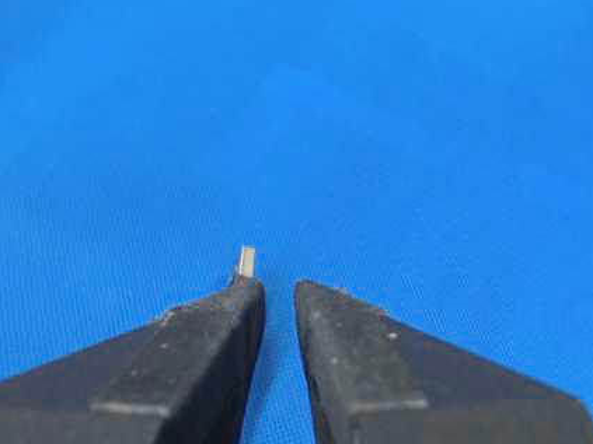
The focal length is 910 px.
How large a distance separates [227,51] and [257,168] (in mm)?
58

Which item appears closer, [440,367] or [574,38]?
[440,367]

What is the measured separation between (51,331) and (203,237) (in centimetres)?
5.5

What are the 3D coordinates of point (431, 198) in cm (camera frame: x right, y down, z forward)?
(4.5, -0.8, 30.4)

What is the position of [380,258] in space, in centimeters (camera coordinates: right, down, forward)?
(2.6, 1.1, 28.5)

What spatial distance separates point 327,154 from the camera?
31.0cm

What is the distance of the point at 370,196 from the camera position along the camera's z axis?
301 millimetres

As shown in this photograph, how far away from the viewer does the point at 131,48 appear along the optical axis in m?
0.33

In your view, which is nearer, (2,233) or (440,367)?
(440,367)

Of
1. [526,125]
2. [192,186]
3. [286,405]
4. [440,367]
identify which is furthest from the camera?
[526,125]

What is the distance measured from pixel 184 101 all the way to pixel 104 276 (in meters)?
0.08

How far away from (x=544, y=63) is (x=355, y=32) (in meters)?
0.08

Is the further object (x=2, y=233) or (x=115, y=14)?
(x=115, y=14)

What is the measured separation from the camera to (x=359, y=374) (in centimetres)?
9.4

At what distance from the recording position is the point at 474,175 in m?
0.32

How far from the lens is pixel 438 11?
371 mm

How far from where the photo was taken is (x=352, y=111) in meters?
0.33

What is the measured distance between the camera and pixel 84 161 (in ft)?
0.95

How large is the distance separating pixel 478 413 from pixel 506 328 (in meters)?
0.20

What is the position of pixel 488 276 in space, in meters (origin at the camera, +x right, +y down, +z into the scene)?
(0.061, 0.017, 0.287)

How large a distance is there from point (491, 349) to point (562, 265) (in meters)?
0.04

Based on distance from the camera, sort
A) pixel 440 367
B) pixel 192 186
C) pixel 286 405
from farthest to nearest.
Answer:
pixel 192 186 → pixel 286 405 → pixel 440 367

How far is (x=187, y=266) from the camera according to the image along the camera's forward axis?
10.69 inches
